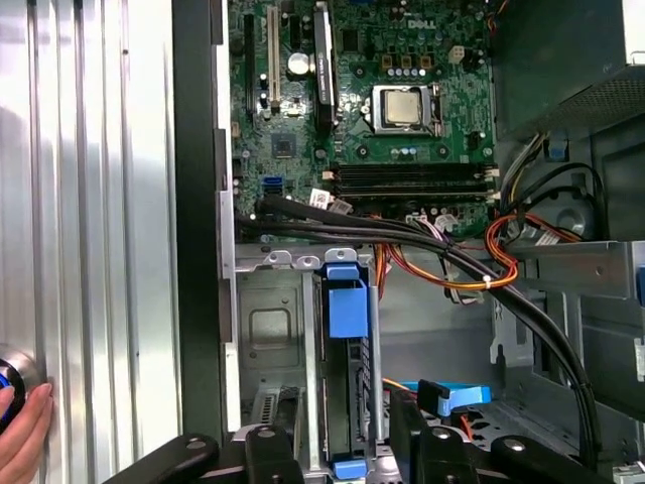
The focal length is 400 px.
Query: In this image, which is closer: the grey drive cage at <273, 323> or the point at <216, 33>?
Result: The point at <216, 33>
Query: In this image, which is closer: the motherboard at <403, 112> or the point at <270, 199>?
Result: The point at <270, 199>
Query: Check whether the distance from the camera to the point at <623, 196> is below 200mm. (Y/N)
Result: N
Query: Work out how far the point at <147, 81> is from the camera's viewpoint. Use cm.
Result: 36.8cm
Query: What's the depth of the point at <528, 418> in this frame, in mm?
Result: 319mm
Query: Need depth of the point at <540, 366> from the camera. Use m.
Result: 0.379m
